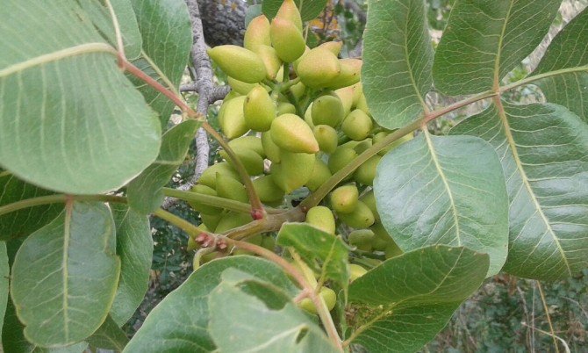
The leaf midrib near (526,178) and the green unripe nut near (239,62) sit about 11 cm from each other.
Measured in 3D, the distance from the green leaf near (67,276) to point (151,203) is 4 cm.
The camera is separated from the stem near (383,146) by 34 cm.
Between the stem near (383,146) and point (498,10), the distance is 6 cm.
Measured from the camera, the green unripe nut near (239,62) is 34 cm away.
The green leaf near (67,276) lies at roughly 32 cm from the camera.
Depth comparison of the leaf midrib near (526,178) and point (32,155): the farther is the leaf midrib near (526,178).
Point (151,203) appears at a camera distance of 30 cm.
